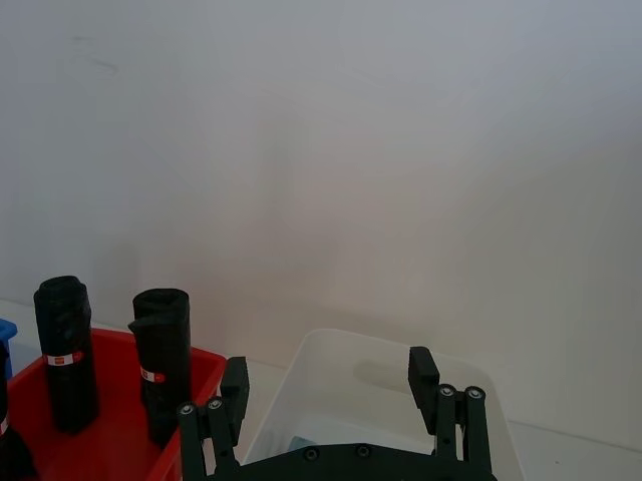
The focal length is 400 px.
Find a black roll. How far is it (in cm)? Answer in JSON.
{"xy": [158, 326], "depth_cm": 33.9}
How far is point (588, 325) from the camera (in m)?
0.45
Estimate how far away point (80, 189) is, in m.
0.51
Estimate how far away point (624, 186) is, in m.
0.39
